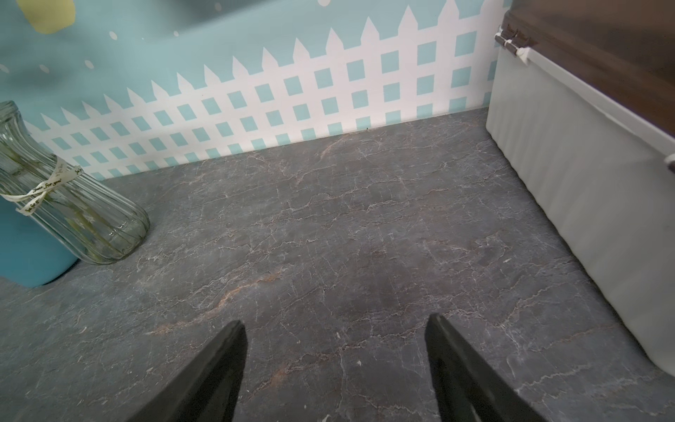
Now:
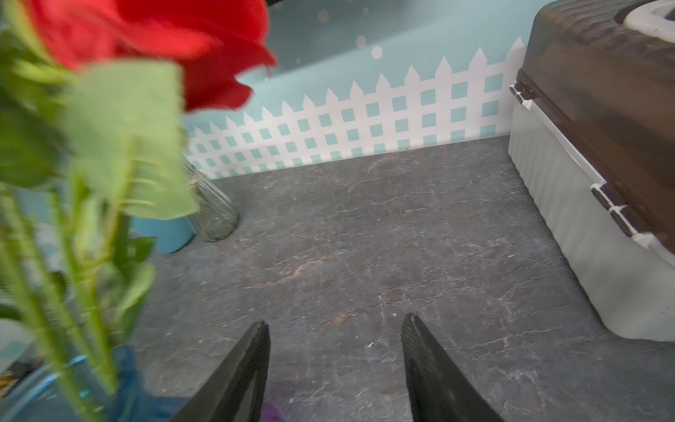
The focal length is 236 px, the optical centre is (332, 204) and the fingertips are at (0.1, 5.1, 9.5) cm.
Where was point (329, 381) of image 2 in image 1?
out of view
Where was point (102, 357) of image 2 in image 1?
out of view
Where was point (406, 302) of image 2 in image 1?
[375, 341]
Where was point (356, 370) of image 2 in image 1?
out of view
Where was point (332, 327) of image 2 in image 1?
[269, 393]
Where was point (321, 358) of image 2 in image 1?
out of view
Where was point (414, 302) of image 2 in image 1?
[386, 341]
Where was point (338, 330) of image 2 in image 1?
[278, 397]
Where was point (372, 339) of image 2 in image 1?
[327, 408]
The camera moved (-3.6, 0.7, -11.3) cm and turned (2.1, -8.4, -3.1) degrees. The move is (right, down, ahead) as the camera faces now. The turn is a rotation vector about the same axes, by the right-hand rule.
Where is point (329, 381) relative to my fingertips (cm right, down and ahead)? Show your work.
In image 1: out of view, so can't triangulate
Depth ≈ 29.0 cm
Right of the camera ≈ -0.3 cm
Down from the camera ≈ 20.3 cm
Offset = (right, down, depth) - fingertips = (-0.3, 20.3, 29.0) - (0.1, 5.1, 9.5) = (-0.4, 15.2, 19.5) cm
Would closing now pinch that exact spot? no
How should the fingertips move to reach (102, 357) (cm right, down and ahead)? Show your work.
In image 1: out of view, so can't triangulate
Depth ≈ 11.7 cm
Right of the camera ≈ -11.4 cm
Down from the camera ≈ 7.1 cm
Offset = (right, down, depth) - fingertips = (-11.4, 7.1, 11.7) - (0.1, 5.1, 9.5) = (-11.5, 2.0, 2.2) cm
Would closing now pinch that exact spot? no
